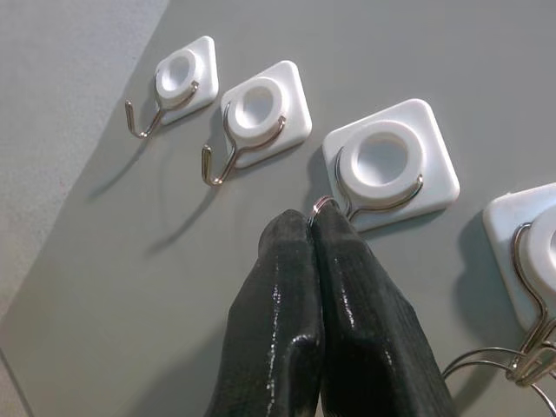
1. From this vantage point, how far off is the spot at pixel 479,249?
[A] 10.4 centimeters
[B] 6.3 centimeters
[A] 10.4 centimeters
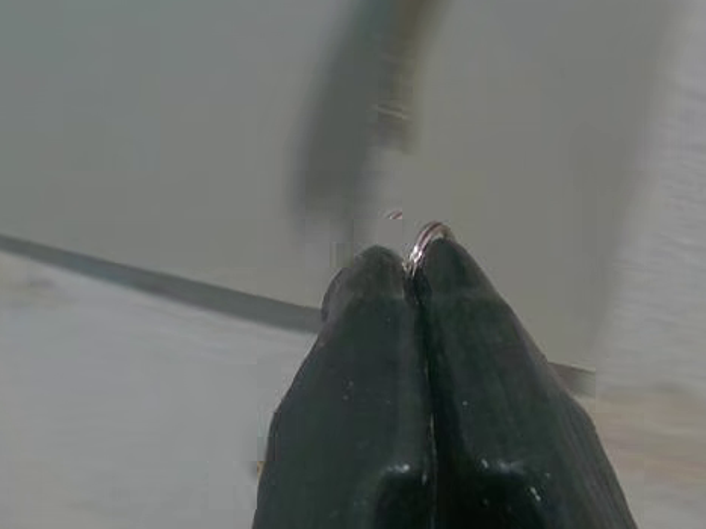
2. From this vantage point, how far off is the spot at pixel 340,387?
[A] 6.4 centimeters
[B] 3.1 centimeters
[A] 6.4 centimeters
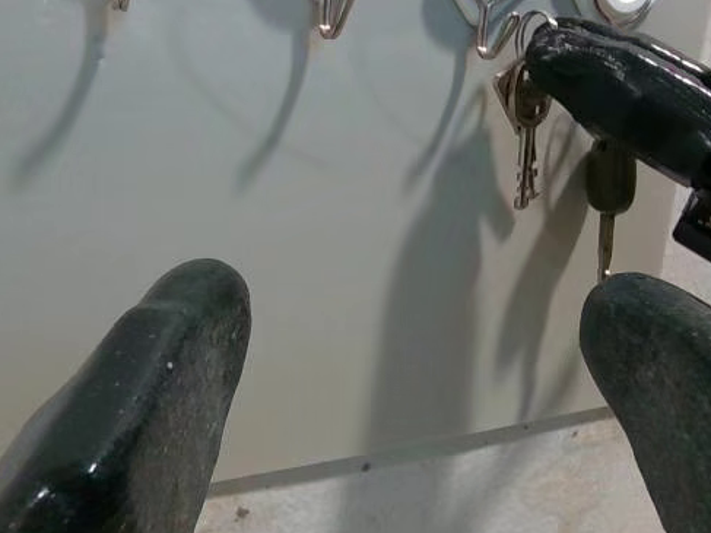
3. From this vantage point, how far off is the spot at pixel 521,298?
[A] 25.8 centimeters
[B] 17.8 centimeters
[A] 25.8 centimeters
